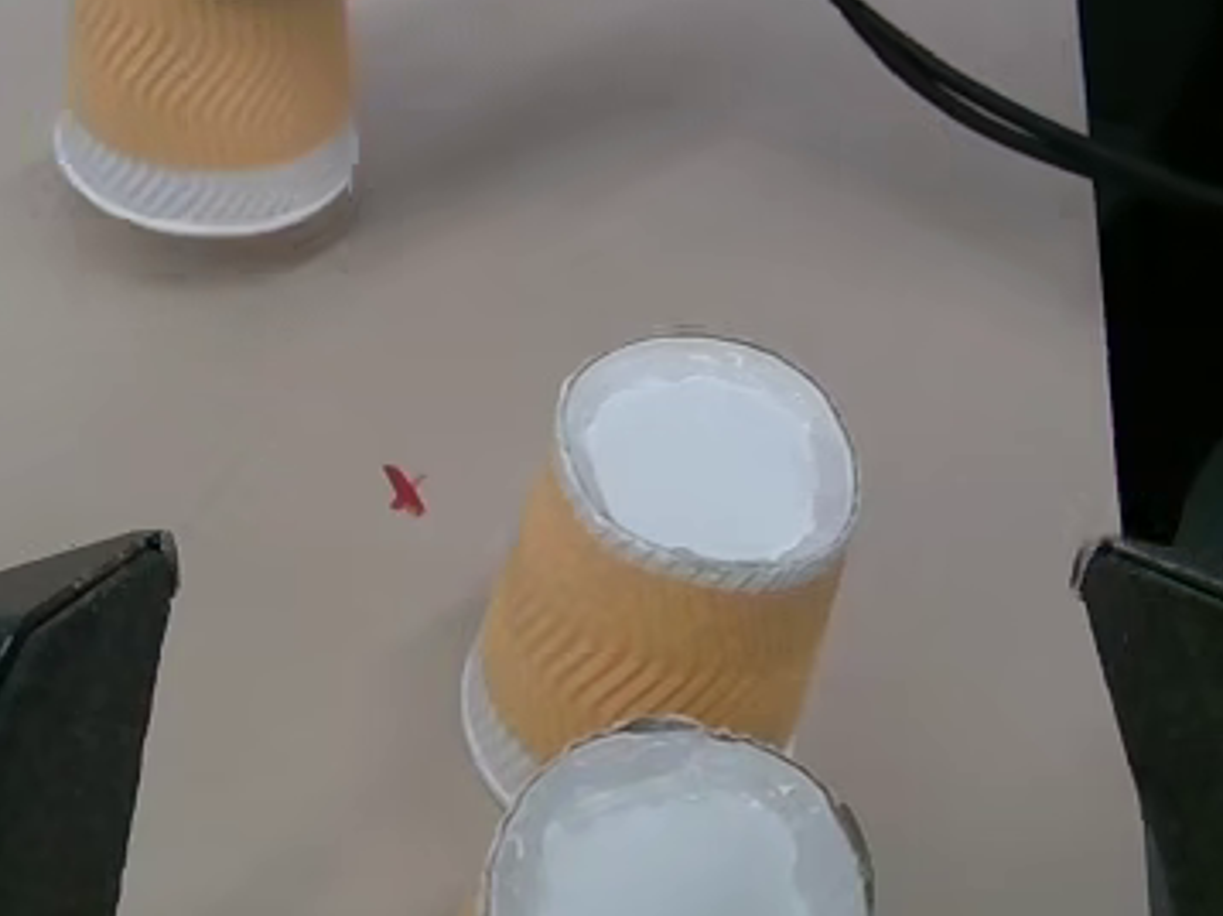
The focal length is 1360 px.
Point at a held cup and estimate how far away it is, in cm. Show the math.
Pixel: (216, 11)
Edges: (73, 10), (346, 10)
Apparent span = 346 − 73 = 273 px
Physical span ≈ 6.2 cm
Distance from the camera = focal length × physical span / apparent span = 1360 × 6.2 / 273 = 30.9 cm
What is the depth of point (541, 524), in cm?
22.1
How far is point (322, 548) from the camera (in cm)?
29.5
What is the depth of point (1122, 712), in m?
0.10
